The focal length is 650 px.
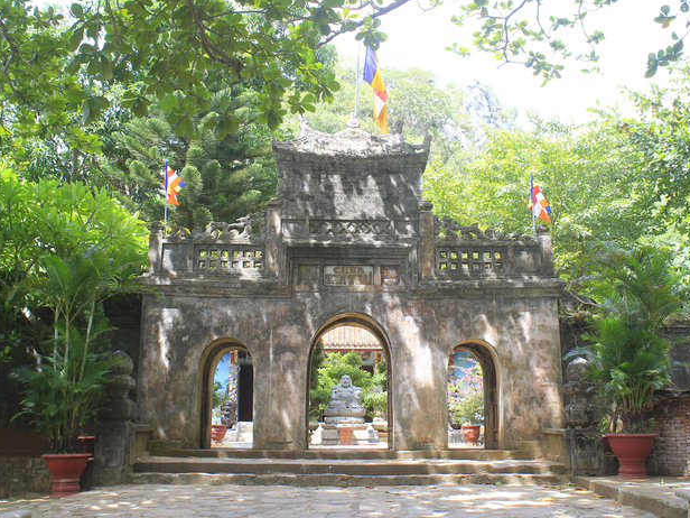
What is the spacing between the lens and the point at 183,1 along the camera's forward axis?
527 centimetres

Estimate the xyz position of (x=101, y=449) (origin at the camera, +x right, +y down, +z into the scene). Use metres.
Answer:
(-3.31, 2.58, 8.86)

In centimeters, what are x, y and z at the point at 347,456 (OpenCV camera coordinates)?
(5, 315, 1036)

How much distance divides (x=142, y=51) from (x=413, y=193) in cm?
727

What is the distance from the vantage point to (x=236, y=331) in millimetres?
10867

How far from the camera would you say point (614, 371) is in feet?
27.7

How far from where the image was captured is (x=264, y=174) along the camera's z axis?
19857 millimetres

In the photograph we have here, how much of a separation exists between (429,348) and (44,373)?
230 inches

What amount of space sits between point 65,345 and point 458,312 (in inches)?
240

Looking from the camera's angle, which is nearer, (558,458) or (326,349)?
(558,458)

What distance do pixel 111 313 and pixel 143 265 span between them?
1.16 metres

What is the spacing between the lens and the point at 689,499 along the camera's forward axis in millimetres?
5204

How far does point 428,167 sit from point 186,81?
23.5m

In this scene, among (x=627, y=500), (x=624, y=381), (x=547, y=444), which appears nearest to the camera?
(x=627, y=500)

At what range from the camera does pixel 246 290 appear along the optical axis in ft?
35.8

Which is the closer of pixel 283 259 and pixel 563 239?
pixel 283 259

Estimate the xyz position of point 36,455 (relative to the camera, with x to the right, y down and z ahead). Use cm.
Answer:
(-463, 295, 982)

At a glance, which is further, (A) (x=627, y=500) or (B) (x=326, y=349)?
(B) (x=326, y=349)

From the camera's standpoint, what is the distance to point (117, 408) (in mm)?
8976

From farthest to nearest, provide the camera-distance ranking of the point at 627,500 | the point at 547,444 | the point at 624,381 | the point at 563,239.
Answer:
the point at 563,239
the point at 547,444
the point at 624,381
the point at 627,500

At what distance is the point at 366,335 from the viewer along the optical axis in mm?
22333

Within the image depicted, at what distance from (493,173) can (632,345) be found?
14.4 meters

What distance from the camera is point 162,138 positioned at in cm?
1955
